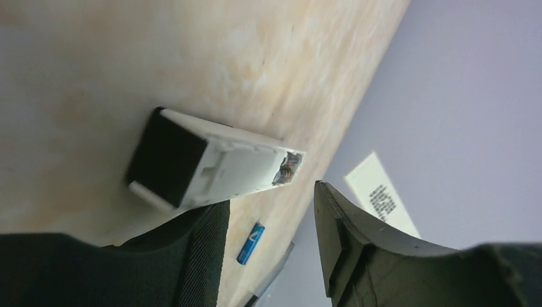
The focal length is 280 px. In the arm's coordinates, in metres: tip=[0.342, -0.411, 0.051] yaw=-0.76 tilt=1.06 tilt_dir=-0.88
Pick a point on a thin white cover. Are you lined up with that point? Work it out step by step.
Thin white cover: at (246, 167)
Going straight down, the gripper lands at: (262, 182)
Offset right in the image ≈ -0.011 m
Offset up in the image ≈ 0.030 m
Image right, in the arm's axes = (cos(yaw), sin(yaw)) = (cos(-0.76), sin(-0.76)) = (0.725, -0.689)
Image up, in the arm's axes = (-sin(yaw), cos(yaw)) = (0.689, 0.725)
Move = offset right × image right + offset up × image up = -0.011 × (0.725, -0.689) + 0.030 × (0.689, 0.725) = (0.013, 0.029) m
Target = tip + move = (0.342, -0.411) + (0.013, 0.029) = (0.355, -0.382) m
Distance to move = √(0.013² + 0.029²) = 0.032 m
Lined up (within 0.02 m)? 0.032 ≥ 0.02, so no
